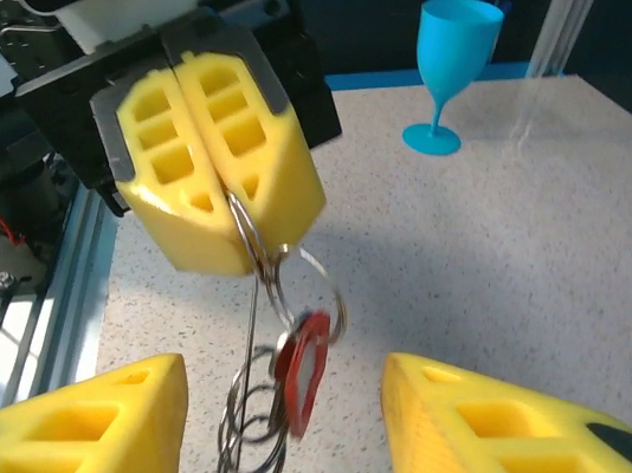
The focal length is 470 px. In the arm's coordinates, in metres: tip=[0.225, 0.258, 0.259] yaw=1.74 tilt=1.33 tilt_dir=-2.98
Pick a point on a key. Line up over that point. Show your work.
Key: pixel (302, 374)
Spot straight below the gripper: (283, 398)
Offset right in the picture ~ 0.005 m
Offset up in the picture ~ 0.005 m
Picture right, in the arm's axes = (cos(yaw), sin(yaw)) = (cos(1.74), sin(1.74)) = (-0.168, 0.986)
Picture up, in the arm's axes = (-sin(yaw), cos(yaw)) = (-0.986, -0.168)
Move = offset right * picture right + offset up * picture up = 0.005 * (-0.168, 0.986) + 0.005 * (-0.986, -0.168) = (-0.006, 0.004) m
Goal = tip + move = (0.225, 0.258) + (-0.006, 0.004) = (0.219, 0.262) m
Length of the move = sqrt((-0.006)**2 + 0.004**2) = 0.007 m
Lined up before the move (within 0.02 m)? 0.007 < 0.02, so yes
